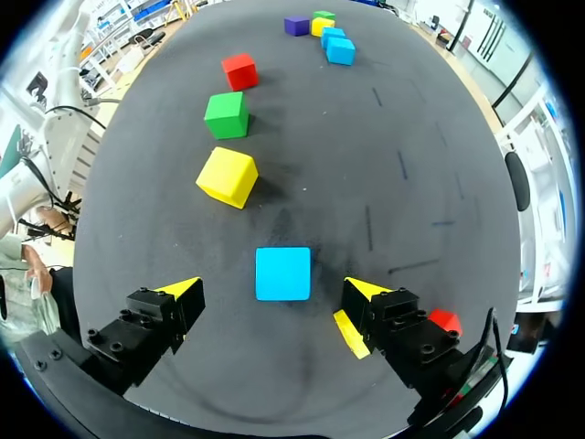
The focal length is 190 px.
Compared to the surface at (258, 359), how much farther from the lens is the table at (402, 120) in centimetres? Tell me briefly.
by 4.5cm

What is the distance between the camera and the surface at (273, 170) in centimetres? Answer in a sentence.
The depth is 15.0cm.

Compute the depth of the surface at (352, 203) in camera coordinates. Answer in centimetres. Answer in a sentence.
The camera is 14.0cm from the surface at (352, 203).

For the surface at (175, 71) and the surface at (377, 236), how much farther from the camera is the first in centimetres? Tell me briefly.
6.7cm more distance.

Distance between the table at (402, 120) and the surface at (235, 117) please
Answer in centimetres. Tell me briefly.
About 17.0cm apart.

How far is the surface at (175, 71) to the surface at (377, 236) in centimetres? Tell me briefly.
Best guess: 33.5cm.

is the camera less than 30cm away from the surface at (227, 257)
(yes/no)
Yes

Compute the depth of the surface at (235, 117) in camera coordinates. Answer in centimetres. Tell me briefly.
13.4cm from the camera.

